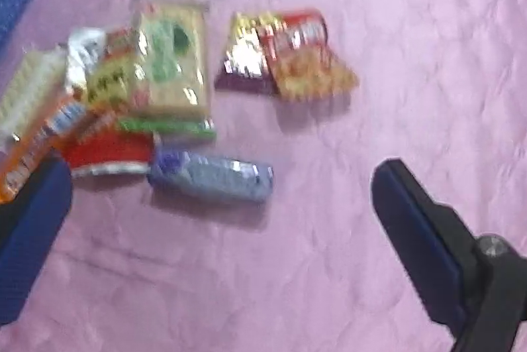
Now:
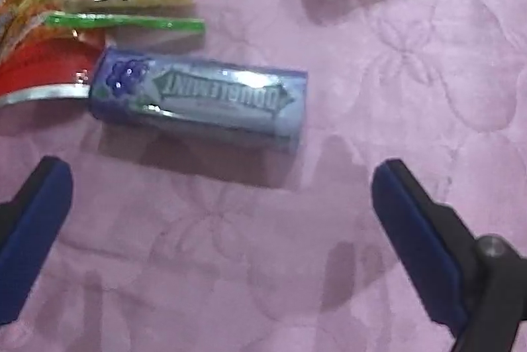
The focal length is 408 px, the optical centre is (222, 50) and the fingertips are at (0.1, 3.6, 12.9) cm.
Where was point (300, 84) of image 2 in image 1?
[269, 172]
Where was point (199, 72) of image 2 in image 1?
[212, 163]
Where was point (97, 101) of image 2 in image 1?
[153, 176]
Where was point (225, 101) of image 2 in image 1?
[226, 180]
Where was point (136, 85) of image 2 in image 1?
[176, 170]
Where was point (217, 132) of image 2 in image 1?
[221, 196]
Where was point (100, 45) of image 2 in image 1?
[150, 138]
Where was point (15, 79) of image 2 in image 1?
[95, 155]
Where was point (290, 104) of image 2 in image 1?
[262, 184]
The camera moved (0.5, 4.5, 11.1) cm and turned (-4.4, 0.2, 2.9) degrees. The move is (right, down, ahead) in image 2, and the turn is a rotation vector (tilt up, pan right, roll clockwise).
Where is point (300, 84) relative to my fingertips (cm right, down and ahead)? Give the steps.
In image 1: (269, 172)
Lens distortion: too large to triangulate
Estimated depth ≈ 13.8 cm
Right of the camera = (x - centre x) * depth / focal length = (300 - 222) * 13.8 / 408 = 2.6 cm
Down from the camera = (y - centre y) * depth / focal length = (84 - 50) * 13.8 / 408 = 1.2 cm
From the fingertips = (right, down, depth) - fingertips = (2.6, 1.2, 13.8) - (0.1, 3.6, 12.9) = (2.5, -2.4, 0.9) cm
Between the fingers? no
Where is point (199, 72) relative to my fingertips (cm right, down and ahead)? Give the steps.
In image 1: (212, 163)
Lens distortion: too large to triangulate
Estimated depth ≈ 14.3 cm
Right of the camera = (x - centre x) * depth / focal length = (199 - 222) * 14.3 / 408 = -0.8 cm
Down from the camera = (y - centre y) * depth / focal length = (72 - 50) * 14.3 / 408 = 0.8 cm
From the fingertips = (right, down, depth) - fingertips = (-0.8, 0.8, 14.3) - (0.1, 3.6, 12.9) = (-0.9, -2.8, 1.4) cm
Between the fingers? no
